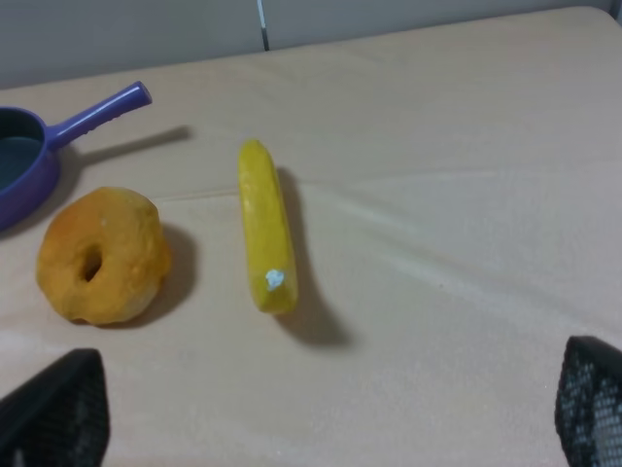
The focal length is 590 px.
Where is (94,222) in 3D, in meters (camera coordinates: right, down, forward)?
(-0.168, -0.009, 0.457)

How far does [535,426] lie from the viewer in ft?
1.242

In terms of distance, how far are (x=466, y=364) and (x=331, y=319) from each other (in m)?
0.100

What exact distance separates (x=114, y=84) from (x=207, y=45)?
11.1 centimetres

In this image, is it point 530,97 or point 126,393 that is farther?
point 530,97

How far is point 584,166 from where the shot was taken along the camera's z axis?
1.711ft

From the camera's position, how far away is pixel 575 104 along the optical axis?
57.6 cm

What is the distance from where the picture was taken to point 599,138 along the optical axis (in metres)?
0.543

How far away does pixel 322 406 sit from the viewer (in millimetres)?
398

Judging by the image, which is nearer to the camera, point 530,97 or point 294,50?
point 530,97

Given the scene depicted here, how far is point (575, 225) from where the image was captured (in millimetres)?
481

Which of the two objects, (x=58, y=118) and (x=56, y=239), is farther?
(x=58, y=118)

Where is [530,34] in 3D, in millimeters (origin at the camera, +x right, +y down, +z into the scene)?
(238, -219, 656)

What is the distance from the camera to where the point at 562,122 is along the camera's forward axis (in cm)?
56.1

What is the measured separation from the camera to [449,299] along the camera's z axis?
17.49 inches

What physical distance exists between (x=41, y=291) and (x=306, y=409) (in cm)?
24.0

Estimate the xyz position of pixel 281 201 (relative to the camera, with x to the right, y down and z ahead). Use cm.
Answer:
(-2.6, -2.7, 48.6)

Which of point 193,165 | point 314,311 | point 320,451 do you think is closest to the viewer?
point 320,451

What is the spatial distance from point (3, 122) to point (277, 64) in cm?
28.3

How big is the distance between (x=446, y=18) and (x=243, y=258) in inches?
15.32

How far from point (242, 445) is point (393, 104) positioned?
0.364m

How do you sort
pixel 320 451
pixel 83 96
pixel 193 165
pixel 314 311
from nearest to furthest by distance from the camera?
1. pixel 320 451
2. pixel 314 311
3. pixel 193 165
4. pixel 83 96

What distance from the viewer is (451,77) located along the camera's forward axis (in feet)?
2.030
